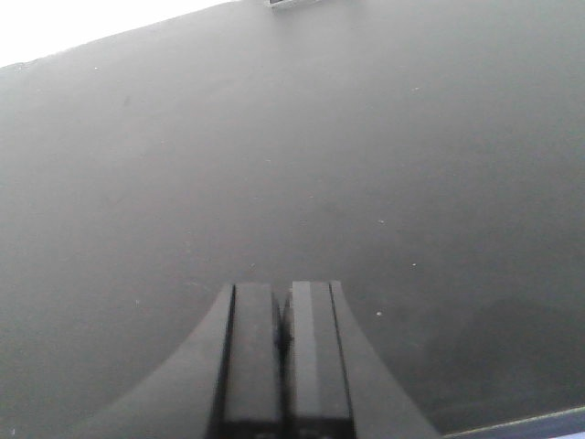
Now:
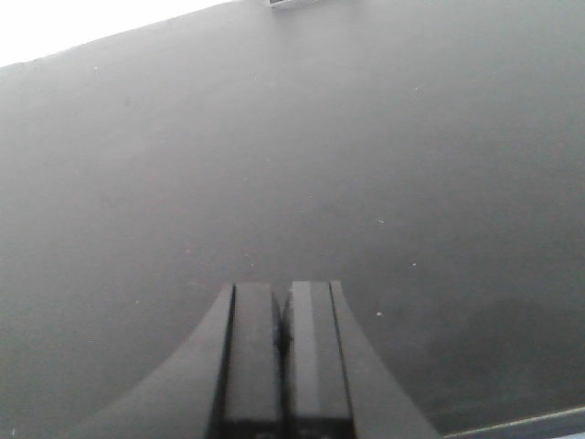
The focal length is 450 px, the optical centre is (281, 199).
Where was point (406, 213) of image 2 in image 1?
[406, 213]
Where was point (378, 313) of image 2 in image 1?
[378, 313]
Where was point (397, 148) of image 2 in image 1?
[397, 148]
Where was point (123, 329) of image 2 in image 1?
[123, 329]
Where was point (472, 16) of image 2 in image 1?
[472, 16]
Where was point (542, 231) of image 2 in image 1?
[543, 231]
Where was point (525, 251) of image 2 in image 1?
[526, 251]
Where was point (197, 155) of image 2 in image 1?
[197, 154]
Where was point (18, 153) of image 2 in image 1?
[18, 153]
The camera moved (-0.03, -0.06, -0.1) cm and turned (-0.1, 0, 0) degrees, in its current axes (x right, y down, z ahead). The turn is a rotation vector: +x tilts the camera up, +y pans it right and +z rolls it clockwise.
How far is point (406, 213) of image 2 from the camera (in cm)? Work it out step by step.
In image 1: (406, 213)
Lens distortion: small
Without the rotation = (406, 213) rotated by (0.1, 0, 0) degrees = (406, 212)
Disparity in y = 212 - 213 = -1 px, too small to triangulate
Estimated depth: about 30.2 cm
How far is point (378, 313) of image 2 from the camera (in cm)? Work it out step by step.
In image 1: (378, 313)
Lens distortion: small
Without the rotation = (378, 313) rotated by (0.1, 0, 0) degrees = (378, 312)
Disparity in y = 312 - 313 = -1 px, too small to triangulate
Estimated depth: about 25.1 cm
